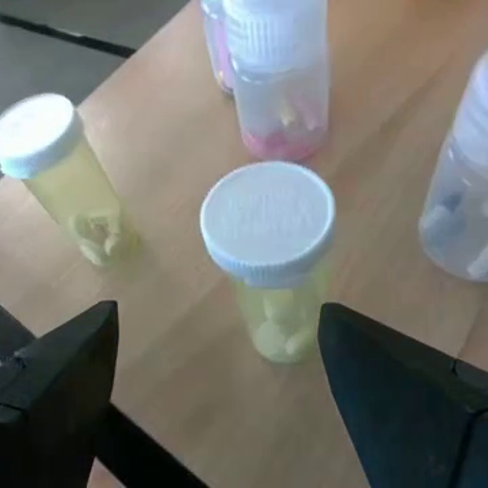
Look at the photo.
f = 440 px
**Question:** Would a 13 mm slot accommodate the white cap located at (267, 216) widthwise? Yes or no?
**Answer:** No

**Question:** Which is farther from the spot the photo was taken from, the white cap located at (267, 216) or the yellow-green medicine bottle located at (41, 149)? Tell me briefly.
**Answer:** Probably the yellow-green medicine bottle.

